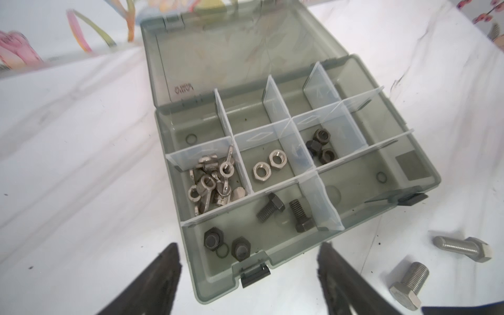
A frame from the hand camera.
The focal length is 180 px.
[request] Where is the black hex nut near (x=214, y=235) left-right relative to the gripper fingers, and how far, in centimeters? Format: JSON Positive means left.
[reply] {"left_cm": 3.7}
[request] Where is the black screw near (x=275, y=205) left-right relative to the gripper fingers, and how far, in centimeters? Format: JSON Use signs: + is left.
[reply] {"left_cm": -3.3}
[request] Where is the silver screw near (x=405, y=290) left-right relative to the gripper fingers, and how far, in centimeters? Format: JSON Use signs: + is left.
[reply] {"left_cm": -17.3}
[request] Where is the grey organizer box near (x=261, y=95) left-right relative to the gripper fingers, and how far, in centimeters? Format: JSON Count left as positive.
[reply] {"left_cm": -2.2}
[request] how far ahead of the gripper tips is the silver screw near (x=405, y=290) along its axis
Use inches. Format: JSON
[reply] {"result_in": 1.9}
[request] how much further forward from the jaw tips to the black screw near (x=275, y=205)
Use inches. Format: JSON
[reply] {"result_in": 3.9}
